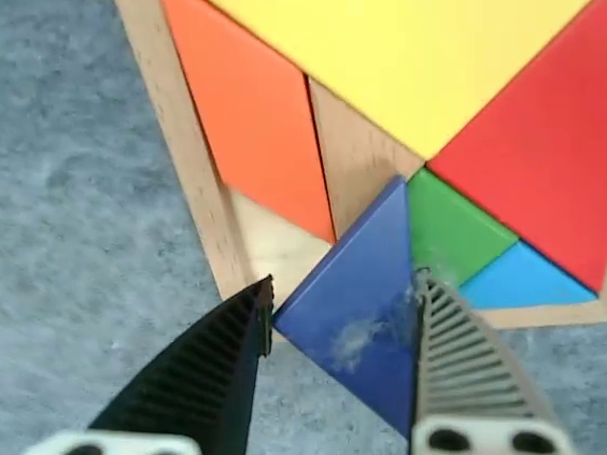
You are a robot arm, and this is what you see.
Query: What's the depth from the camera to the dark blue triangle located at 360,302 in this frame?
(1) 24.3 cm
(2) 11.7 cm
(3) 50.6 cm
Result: 2
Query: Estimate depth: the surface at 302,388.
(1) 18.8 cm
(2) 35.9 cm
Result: 1
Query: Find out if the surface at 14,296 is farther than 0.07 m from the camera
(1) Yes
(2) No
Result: 1
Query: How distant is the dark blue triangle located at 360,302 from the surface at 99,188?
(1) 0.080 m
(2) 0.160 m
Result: 1
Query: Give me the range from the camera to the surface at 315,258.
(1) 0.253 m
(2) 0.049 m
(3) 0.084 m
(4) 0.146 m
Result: 4
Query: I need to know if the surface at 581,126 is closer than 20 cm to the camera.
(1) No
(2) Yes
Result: 2
